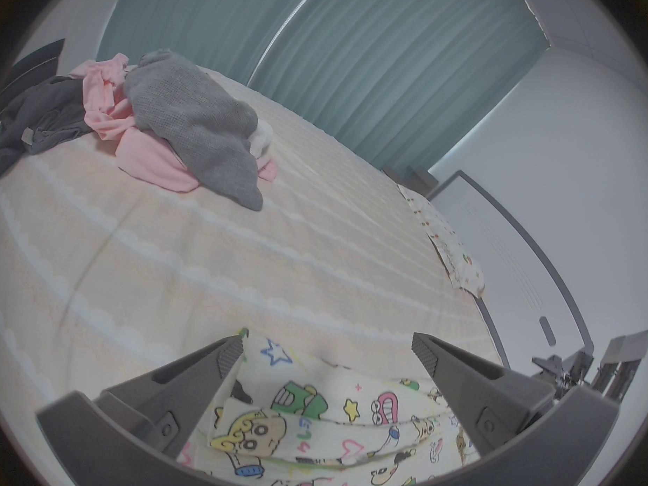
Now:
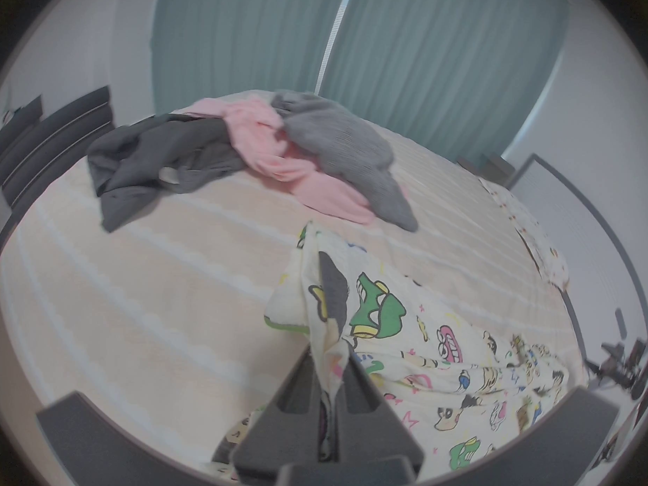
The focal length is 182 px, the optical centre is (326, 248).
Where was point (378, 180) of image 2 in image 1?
[190, 135]
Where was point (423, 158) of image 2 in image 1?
[336, 153]
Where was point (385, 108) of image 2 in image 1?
[317, 105]
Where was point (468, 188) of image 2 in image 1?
[380, 189]
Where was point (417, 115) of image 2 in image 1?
[348, 117]
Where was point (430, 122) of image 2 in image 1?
[360, 126]
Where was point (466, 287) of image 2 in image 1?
[316, 288]
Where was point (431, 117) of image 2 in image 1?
[362, 121]
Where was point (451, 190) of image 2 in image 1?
[353, 185]
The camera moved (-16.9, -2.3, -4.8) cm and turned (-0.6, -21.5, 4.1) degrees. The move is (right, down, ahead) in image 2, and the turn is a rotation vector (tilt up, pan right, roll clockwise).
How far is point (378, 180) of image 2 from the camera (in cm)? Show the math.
Same point in image 1: (190, 135)
Lens distortion: too large to triangulate
Estimated depth: about 25.1 cm
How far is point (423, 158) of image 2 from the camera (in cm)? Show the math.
Same point in image 1: (336, 153)
Lens distortion: too large to triangulate
Estimated depth: about 74.8 cm
